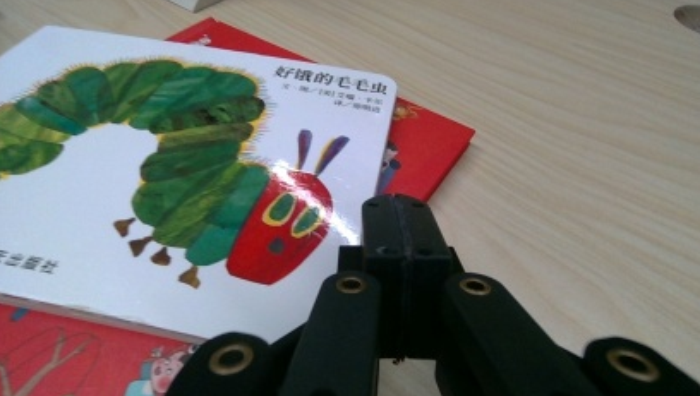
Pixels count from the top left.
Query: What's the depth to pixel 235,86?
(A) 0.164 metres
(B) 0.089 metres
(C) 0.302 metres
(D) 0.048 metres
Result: (A)
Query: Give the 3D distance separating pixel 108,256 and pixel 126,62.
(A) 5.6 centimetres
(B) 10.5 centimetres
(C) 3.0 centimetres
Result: (B)
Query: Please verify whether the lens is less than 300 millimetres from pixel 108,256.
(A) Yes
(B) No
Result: (A)
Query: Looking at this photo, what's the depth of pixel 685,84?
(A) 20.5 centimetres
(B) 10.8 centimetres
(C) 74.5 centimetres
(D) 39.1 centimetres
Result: (A)
